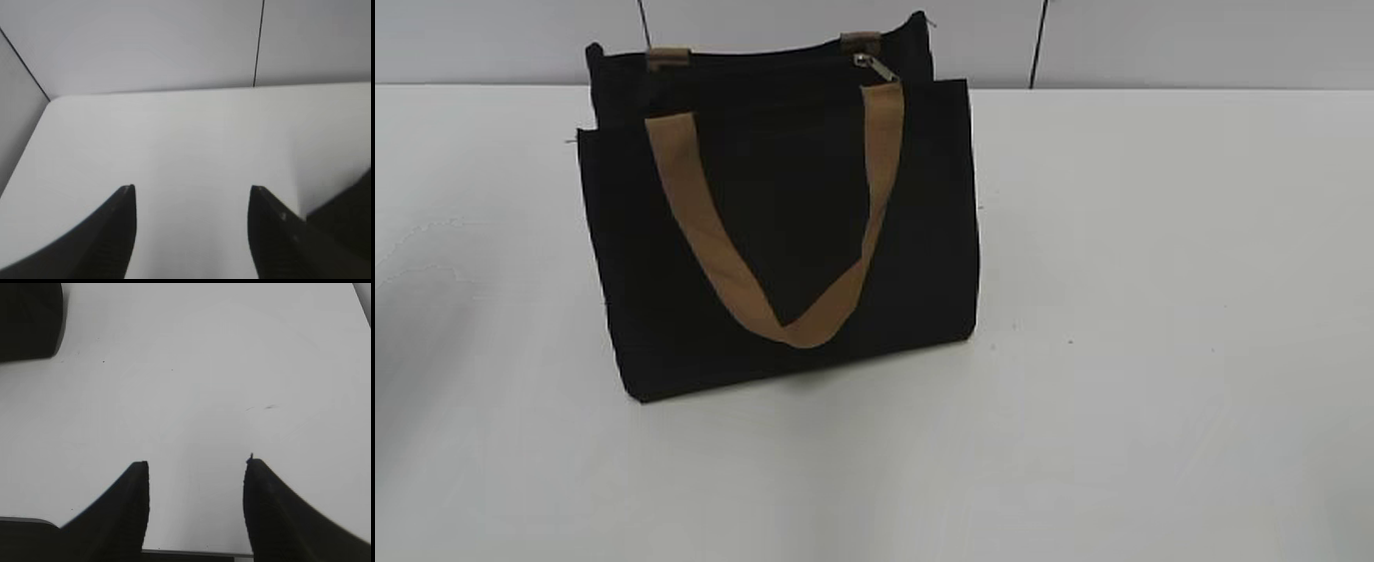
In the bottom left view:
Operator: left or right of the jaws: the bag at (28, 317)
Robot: left
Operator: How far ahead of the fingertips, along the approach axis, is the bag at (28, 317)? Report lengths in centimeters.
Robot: ~21.4 cm
